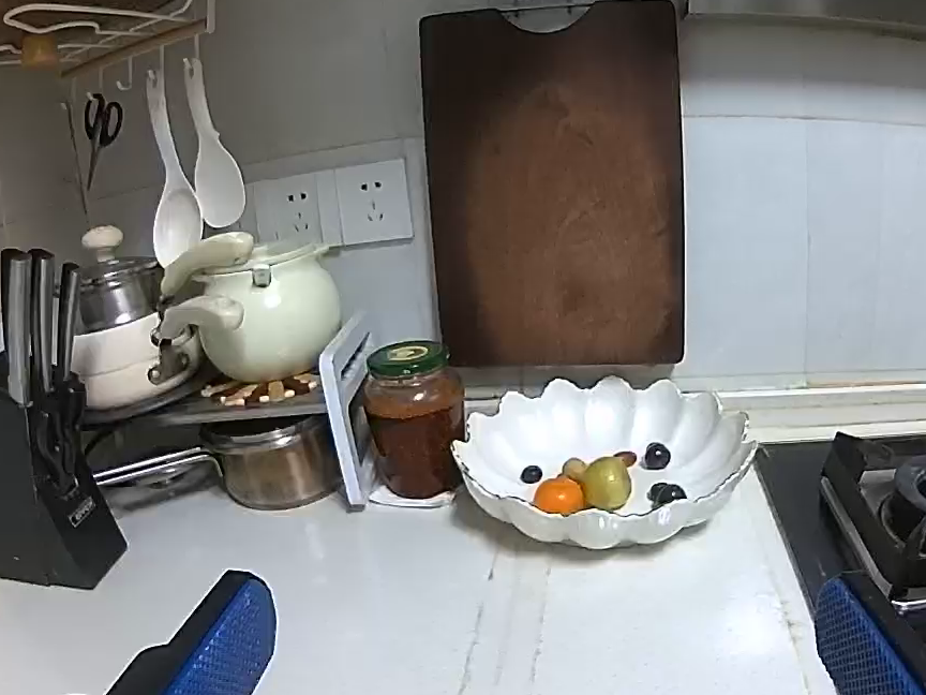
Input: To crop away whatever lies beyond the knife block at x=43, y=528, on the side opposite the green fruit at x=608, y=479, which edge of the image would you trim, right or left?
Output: Left
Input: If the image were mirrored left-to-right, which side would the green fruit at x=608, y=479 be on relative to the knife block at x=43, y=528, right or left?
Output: Left
